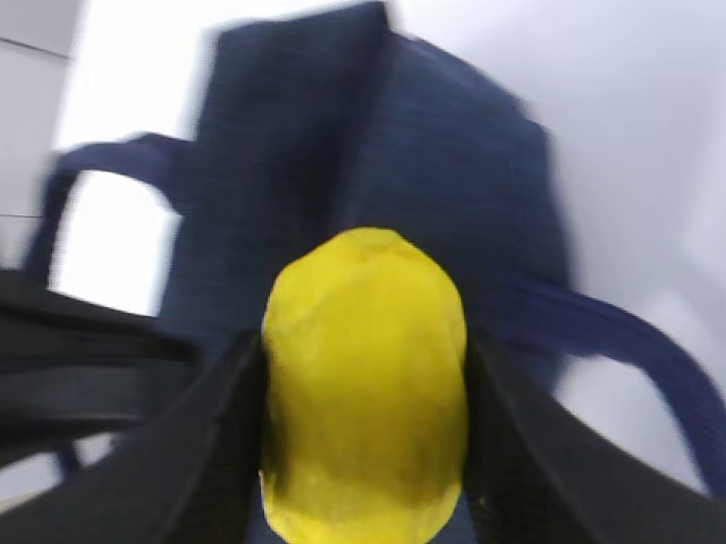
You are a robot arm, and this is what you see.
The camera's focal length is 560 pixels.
The camera sees the lemon at pixel column 363, row 387 at a depth of 9.6 cm.
Along the camera's viewing axis, the point at column 115, row 67 is 58.3 cm out.
The distance from the camera to the point at column 244, row 451 is 9.2 cm.
Measured point to point, the point at column 141, row 279 and the point at column 144, row 201 are 7.6 cm apart.
